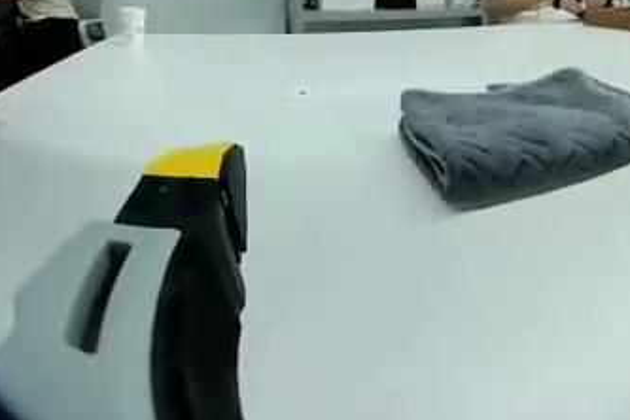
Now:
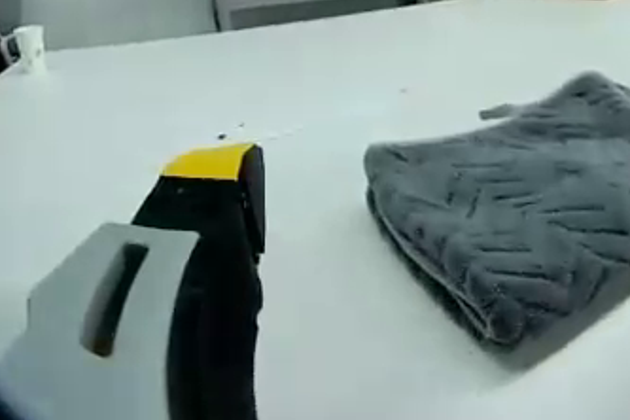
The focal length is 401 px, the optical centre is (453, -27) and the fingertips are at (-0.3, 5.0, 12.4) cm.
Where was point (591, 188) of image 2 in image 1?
[539, 124]
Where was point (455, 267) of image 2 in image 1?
[442, 149]
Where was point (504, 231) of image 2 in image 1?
[478, 136]
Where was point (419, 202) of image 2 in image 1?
[430, 117]
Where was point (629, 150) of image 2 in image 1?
[580, 114]
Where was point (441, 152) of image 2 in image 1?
[452, 99]
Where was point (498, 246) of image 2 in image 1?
[471, 141]
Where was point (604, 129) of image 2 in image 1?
[567, 101]
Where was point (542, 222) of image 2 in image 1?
[500, 133]
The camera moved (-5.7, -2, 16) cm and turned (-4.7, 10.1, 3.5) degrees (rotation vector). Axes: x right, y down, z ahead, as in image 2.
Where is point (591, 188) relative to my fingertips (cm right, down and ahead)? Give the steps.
In image 1: (539, 124)
Lens distortion: too large to triangulate
Depth by eye ≈ 20.0 cm
Right of the camera ≈ 8.0 cm
Down from the camera ≈ 12.5 cm
Offset = (right, down, depth) - fingertips = (8.0, 12.5, 20.0) - (-0.3, 5.0, 12.4) = (8.3, 7.5, 7.6) cm
Between the fingers? no
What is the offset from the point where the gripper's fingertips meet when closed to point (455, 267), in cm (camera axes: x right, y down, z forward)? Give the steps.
In image 1: (442, 149)
Lens distortion: too large to triangulate
Depth by eye ≈ 14.5 cm
Right of the camera ≈ 0.1 cm
Down from the camera ≈ 13.2 cm
Offset = (right, down, depth) - fingertips = (0.1, 13.2, 14.5) - (-0.3, 5.0, 12.4) = (0.4, 8.2, 2.1) cm
Between the fingers? no
